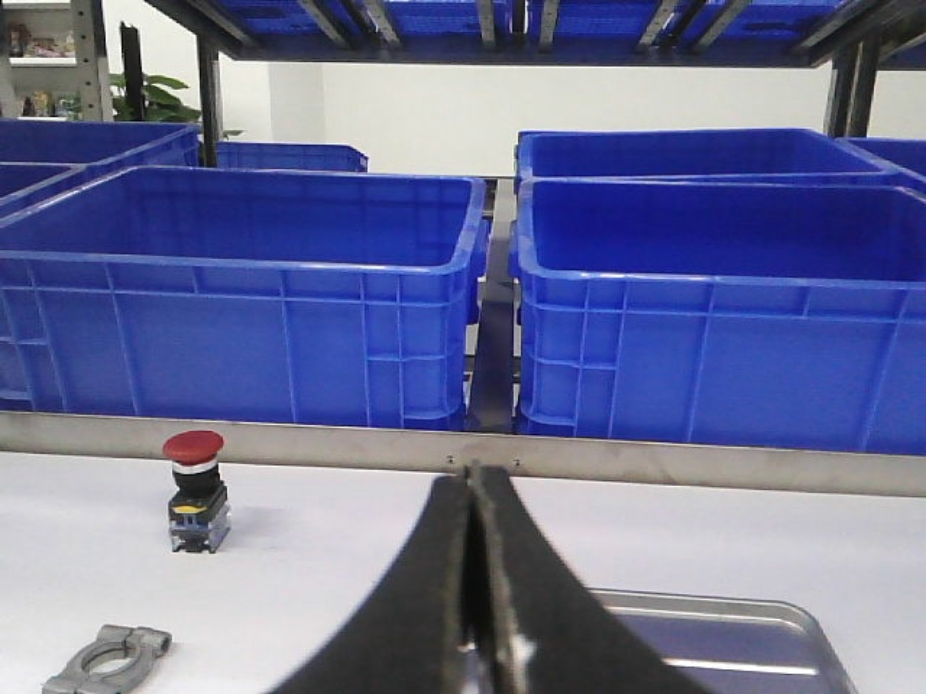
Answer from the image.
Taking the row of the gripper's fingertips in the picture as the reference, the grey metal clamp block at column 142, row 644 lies below it.
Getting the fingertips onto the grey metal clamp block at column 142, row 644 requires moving 17.6 centimeters left, 22.5 centimeters down and 20.6 centimeters forward.
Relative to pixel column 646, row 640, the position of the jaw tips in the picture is higher.
